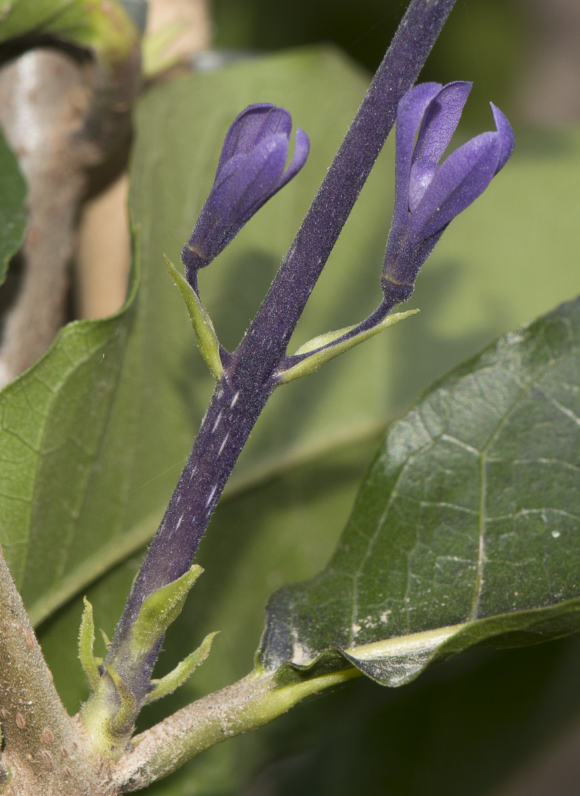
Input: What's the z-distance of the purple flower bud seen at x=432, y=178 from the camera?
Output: 9.1 cm.
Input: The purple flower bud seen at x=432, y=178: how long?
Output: 1.8 cm.
